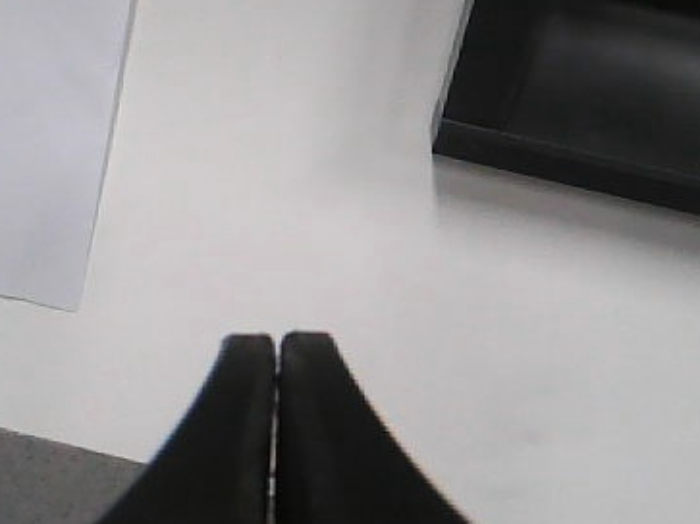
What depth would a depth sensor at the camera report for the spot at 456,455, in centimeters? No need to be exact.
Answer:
70 centimeters.
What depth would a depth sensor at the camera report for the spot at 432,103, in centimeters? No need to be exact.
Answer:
60 centimeters.
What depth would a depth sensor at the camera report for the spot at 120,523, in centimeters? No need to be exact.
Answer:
8 centimeters.
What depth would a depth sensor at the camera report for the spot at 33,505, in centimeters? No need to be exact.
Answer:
66 centimeters.
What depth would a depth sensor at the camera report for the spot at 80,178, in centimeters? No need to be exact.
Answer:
63 centimeters.
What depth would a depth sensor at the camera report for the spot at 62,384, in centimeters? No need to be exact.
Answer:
70 centimeters.
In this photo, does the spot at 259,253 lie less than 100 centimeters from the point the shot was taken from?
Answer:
Yes.
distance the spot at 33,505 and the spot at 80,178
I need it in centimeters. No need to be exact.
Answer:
22 centimeters.
